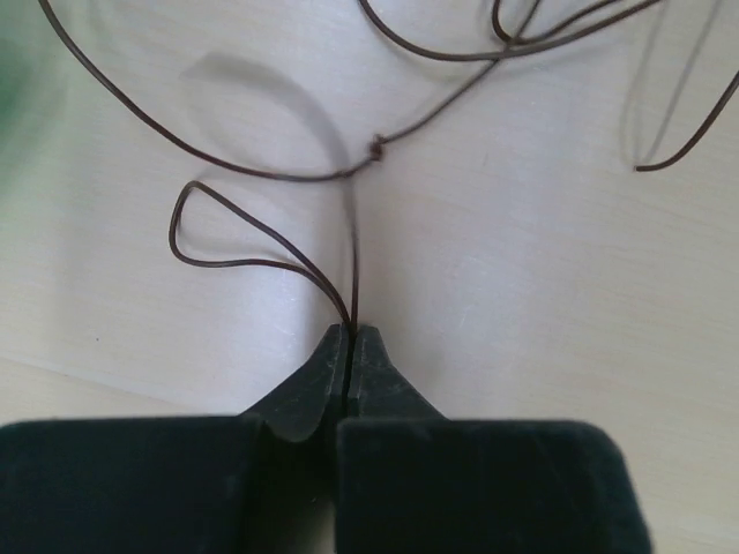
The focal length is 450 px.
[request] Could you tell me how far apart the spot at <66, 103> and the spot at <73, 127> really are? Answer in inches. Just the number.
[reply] 0.3
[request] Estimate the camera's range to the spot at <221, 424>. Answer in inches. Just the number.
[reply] 1.3
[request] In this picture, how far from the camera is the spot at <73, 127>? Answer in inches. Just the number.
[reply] 5.3
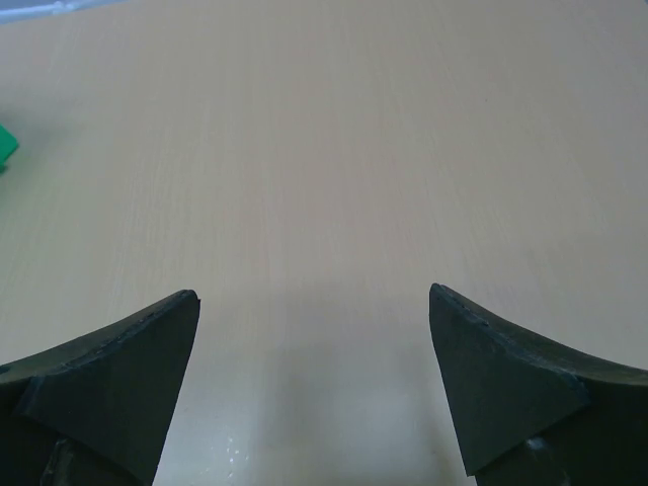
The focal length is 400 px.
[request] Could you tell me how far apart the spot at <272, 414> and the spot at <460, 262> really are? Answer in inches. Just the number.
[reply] 4.8
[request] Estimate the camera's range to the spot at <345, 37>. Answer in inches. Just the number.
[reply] 12.9
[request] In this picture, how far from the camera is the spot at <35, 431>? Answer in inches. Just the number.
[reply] 2.6
